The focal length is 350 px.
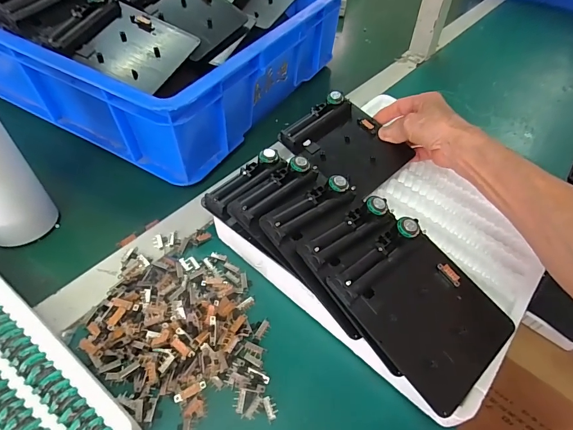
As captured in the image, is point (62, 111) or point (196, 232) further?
point (62, 111)

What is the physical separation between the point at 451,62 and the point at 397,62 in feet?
0.341

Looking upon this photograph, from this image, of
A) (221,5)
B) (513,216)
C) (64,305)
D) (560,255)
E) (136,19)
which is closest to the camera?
(560,255)

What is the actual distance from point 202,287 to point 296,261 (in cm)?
9.6

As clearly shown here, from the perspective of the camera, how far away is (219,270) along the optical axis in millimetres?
352

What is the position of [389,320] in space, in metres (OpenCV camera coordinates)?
(0.080, 0.082, 0.266)

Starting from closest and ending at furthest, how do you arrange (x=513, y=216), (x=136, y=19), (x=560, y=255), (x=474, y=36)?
1. (x=560, y=255)
2. (x=513, y=216)
3. (x=136, y=19)
4. (x=474, y=36)

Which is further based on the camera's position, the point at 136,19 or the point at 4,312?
the point at 136,19

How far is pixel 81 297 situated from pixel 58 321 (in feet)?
0.082

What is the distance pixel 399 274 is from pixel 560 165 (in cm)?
37.3

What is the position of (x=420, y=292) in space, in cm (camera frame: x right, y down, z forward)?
(11.1, 6.4, 28.1)

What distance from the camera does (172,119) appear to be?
0.356 m

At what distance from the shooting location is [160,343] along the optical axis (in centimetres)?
29.5

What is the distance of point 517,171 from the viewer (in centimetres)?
27.4

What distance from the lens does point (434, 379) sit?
0.812 feet

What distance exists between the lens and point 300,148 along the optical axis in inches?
16.45

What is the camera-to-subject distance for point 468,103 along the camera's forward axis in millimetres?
576

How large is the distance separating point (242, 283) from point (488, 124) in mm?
470

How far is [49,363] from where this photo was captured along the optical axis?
0.899 feet

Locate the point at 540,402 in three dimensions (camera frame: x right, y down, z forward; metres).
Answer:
(0.512, 0.378, 0.667)

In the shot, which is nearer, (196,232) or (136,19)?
(196,232)

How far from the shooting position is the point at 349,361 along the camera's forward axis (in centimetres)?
29.8

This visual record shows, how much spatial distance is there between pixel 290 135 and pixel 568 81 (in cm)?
58.4
